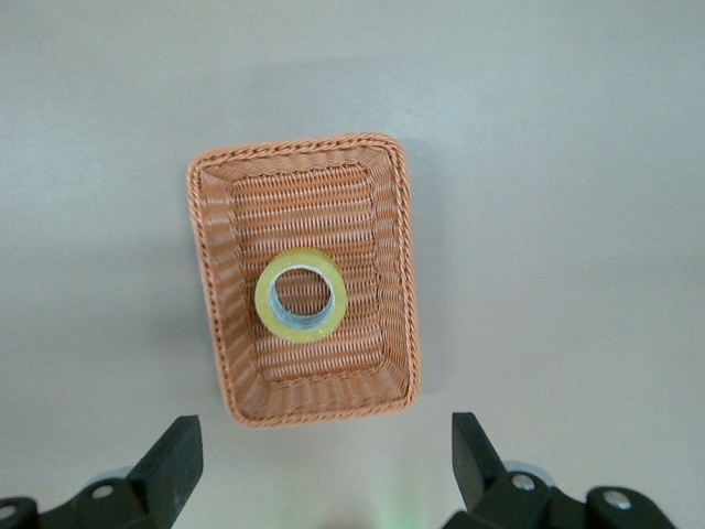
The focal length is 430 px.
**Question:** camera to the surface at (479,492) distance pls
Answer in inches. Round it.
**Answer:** 5 inches.

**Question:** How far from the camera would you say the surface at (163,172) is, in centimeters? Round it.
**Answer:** 52 centimeters.

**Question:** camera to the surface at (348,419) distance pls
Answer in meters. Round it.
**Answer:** 0.54 meters.

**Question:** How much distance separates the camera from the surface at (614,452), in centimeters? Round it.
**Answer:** 63 centimeters.

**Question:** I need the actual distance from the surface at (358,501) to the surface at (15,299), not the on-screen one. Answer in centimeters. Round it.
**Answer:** 54 centimeters.

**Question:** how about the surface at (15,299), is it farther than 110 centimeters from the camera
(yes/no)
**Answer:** No.

